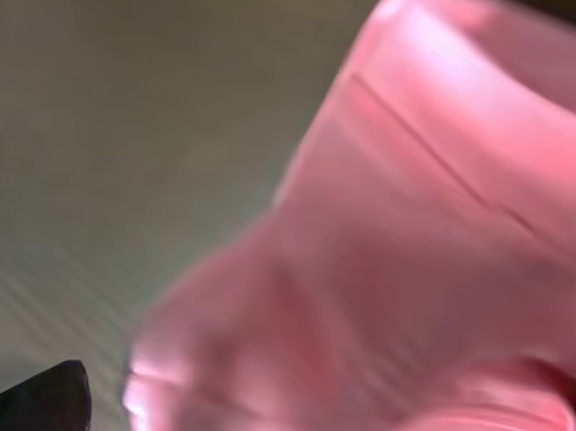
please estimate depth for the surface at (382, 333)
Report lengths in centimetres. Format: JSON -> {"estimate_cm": 13.9}
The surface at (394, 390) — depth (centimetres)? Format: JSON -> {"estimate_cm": 13.5}
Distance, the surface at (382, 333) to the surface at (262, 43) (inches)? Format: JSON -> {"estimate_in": 3.9}
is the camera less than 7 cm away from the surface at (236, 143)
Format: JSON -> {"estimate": false}
